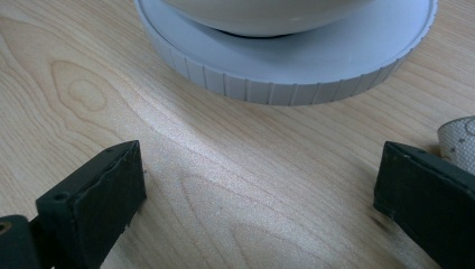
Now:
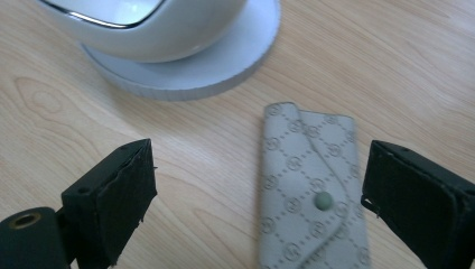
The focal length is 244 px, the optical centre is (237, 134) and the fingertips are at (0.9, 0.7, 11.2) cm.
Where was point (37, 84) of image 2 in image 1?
[79, 70]
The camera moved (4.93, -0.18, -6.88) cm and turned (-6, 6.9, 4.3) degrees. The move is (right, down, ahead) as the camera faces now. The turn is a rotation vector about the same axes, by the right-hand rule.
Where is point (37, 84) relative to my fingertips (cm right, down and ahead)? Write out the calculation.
In image 1: (79, 70)
Lens distortion: small
With the camera's turn undone = (79, 70) rotated by (6, -6.9, -4.3) degrees = (21, 49)
Parallax in y = 49 - 84 = -35 px
Pixels from centre = 49 - 134 = -85 px
Depth = (focal length · move down - pixels from centre · move ahead) / parallax = (244 · (-0.18) - (-85) · (-6.88)) / (-35) = (-43.92 - 584.8) / (-35) = -628.72 / (-35) = 18.0 cm
Right of the camera = (x - centre x) · depth / focal length = (37 - 237) · 18.0 / 244 = -14.8 cm
Down from the camera = (y - centre y) · depth / focal length = (84 - 134) · 18.0 / 244 = -3.7 cm
From the fingertips = (right, down, depth) - fingertips = (-14.8, -3.7, 18.0) - (0.9, 0.7, 11.2) = (-15.7, -4.4, 6.8) cm
Is that point where the fingertips would close? no
